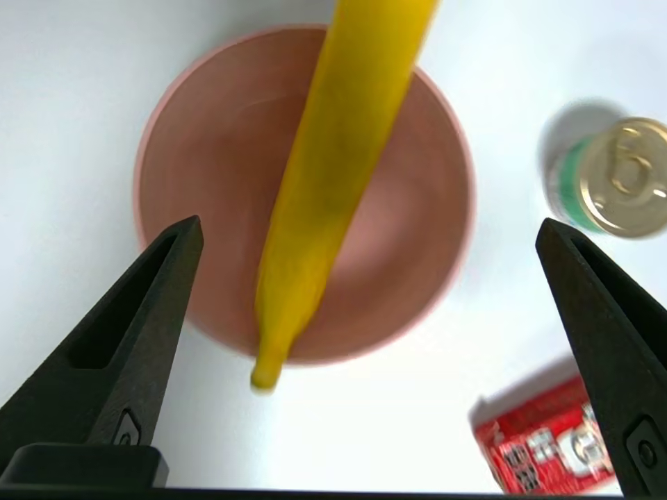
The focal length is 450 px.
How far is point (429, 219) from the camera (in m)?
0.24
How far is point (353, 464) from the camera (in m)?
0.28
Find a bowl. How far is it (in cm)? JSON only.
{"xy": [219, 134], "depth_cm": 23.6}
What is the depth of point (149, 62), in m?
0.26
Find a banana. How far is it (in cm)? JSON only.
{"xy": [379, 26], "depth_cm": 15.1}
